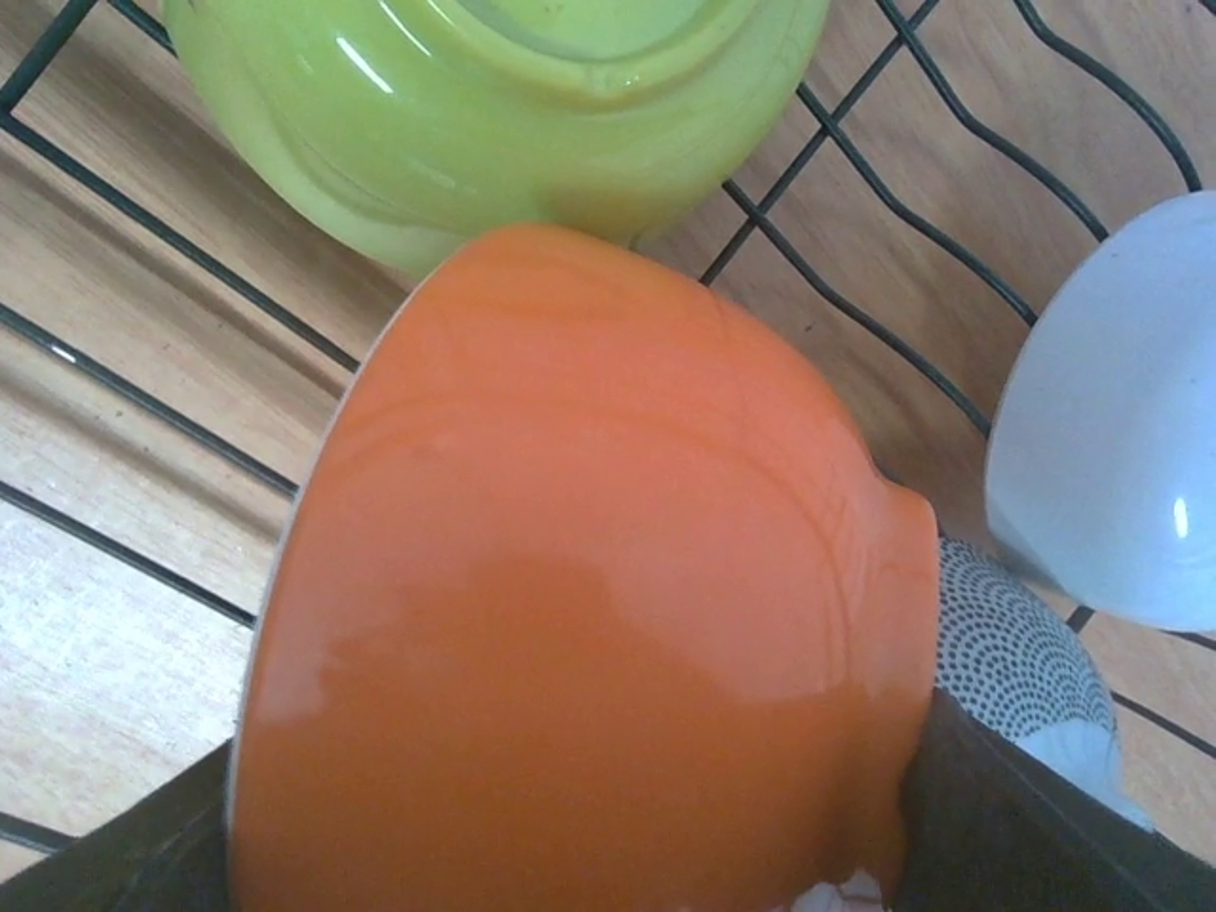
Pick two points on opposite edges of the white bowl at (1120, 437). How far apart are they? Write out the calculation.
True span ≈ 8.1 cm
Edge pixels: (1100, 247), (1100, 608)
Span in pixels = 608 − 247 = 361 px
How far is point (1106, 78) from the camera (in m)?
0.207
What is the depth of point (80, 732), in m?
0.165
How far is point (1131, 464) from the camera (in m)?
0.149
